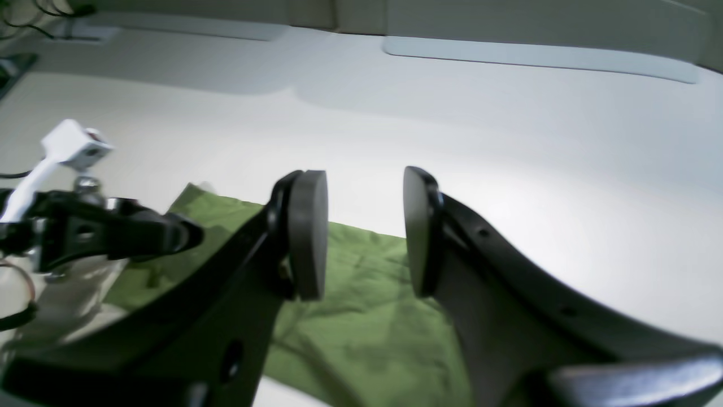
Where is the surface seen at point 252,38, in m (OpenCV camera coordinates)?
(-0.221, -0.332, 0.618)

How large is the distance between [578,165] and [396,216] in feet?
0.920

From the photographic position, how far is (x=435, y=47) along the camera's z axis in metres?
0.580

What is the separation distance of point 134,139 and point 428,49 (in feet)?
1.731

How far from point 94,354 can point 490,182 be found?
1.498 feet

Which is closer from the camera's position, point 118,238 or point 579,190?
point 118,238

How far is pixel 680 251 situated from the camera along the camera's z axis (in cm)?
37.9

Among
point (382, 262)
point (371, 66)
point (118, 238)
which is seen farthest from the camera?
point (371, 66)

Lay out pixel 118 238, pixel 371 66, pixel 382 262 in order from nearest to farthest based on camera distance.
pixel 118 238, pixel 382 262, pixel 371 66

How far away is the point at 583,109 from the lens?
498mm

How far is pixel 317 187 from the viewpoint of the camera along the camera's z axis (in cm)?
9.6

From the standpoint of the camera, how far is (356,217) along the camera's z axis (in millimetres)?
411

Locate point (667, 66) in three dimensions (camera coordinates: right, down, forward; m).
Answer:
(0.534, -0.240, 0.532)

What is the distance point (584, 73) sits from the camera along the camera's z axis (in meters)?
0.541

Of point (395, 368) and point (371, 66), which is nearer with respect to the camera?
point (395, 368)

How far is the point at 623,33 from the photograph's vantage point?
521mm

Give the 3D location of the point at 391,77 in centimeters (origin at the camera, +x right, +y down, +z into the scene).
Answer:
(5.2, -22.7, 55.3)

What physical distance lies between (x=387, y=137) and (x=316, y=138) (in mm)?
112

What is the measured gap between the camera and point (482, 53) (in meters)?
0.566

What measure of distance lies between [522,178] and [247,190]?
0.392m

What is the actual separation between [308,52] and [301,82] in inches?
3.30

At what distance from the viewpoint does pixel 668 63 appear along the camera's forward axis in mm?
536

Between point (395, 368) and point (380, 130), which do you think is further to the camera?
point (380, 130)
